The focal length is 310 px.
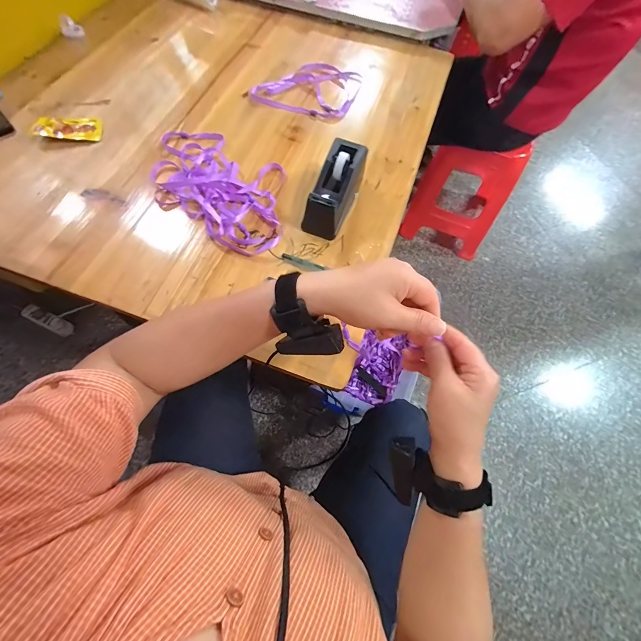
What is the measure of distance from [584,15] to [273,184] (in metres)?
0.853

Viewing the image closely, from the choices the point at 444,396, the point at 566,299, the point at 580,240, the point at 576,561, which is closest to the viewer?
the point at 444,396

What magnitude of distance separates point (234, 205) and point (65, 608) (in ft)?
1.601

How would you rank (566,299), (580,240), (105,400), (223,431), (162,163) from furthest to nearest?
(580,240) > (566,299) > (223,431) > (162,163) > (105,400)

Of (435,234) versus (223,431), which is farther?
(435,234)

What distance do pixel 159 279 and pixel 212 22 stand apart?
71.5 cm

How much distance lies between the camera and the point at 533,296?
52.99 inches

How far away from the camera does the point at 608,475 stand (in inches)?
42.07

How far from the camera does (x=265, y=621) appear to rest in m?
0.215

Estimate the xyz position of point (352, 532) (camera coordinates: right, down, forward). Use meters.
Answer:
(0.055, 0.364, 0.534)

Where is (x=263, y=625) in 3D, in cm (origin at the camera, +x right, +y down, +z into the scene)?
(-3.9, 20.8, 21.3)

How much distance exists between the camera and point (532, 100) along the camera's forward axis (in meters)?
0.880

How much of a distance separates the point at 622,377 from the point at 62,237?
5.849 ft

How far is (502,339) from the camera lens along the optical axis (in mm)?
1253

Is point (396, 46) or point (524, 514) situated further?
point (524, 514)

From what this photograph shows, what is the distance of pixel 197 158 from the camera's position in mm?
551

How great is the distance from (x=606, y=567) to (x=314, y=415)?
3.323ft

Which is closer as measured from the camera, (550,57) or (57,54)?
(57,54)

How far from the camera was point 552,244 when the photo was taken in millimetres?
1485

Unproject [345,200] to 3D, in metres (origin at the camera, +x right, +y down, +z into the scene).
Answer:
(0.038, -0.186, 0.483)

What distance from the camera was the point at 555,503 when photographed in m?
1.029

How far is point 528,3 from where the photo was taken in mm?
683

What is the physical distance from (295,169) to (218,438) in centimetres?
52.8
